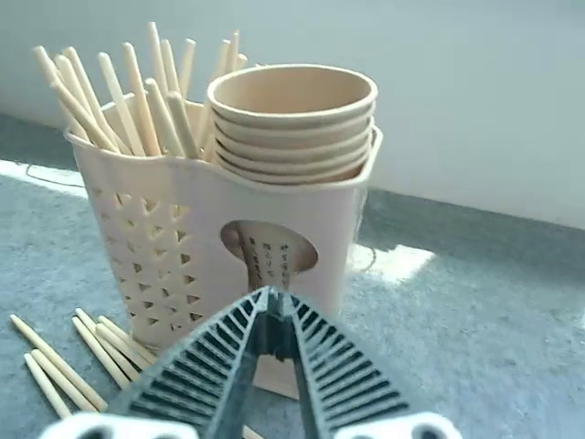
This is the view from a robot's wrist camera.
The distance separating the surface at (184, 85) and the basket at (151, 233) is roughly 8.7 centimeters.
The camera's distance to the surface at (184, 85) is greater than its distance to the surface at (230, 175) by 6.0 centimeters.
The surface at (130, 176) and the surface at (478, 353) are 25.9 centimeters apart.
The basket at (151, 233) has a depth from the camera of 21.3 centimeters.
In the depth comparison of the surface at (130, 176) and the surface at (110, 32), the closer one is the surface at (130, 176).
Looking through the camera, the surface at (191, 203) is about 19.2 centimeters away.
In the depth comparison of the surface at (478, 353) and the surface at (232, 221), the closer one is the surface at (232, 221).
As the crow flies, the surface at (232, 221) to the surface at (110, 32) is 41.7 centimeters.
